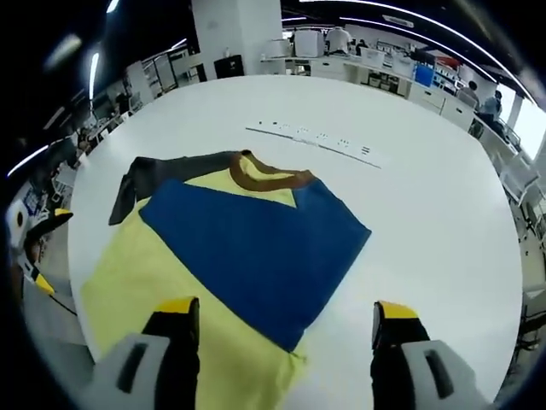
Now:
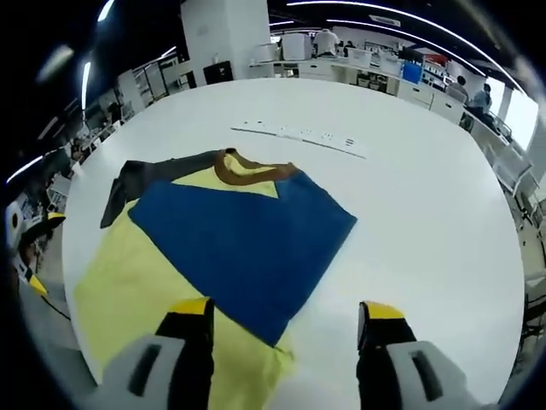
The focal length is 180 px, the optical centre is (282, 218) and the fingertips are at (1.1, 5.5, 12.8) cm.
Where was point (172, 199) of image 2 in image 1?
[185, 200]
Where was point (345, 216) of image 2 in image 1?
[361, 228]
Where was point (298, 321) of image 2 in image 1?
[314, 329]
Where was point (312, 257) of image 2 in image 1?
[329, 268]
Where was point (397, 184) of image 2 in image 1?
[409, 196]
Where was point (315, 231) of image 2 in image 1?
[331, 242]
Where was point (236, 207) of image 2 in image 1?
[252, 213]
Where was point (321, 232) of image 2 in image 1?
[337, 244]
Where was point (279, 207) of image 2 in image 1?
[296, 216]
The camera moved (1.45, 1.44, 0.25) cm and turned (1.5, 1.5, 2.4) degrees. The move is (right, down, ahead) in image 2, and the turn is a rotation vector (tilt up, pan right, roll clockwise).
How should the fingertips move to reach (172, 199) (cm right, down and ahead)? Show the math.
In image 1: (185, 200)
Lens distortion: too large to triangulate
Estimated depth ≈ 22.9 cm
Right of the camera ≈ -16.2 cm
Down from the camera ≈ -2.8 cm
Offset = (right, down, depth) - fingertips = (-16.2, -2.8, 22.9) - (1.1, 5.5, 12.8) = (-17.3, -8.3, 10.1) cm
Is that point where the fingertips would close? no
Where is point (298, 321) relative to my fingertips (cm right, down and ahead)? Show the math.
In image 1: (314, 329)
Lens distortion: too large to triangulate
Estimated depth ≈ 13.5 cm
Right of the camera ≈ 1.3 cm
Down from the camera ≈ 8.7 cm
Offset = (right, down, depth) - fingertips = (1.3, 8.7, 13.5) - (1.1, 5.5, 12.8) = (0.2, 3.2, 0.7) cm
Is that point where the fingertips would close? no
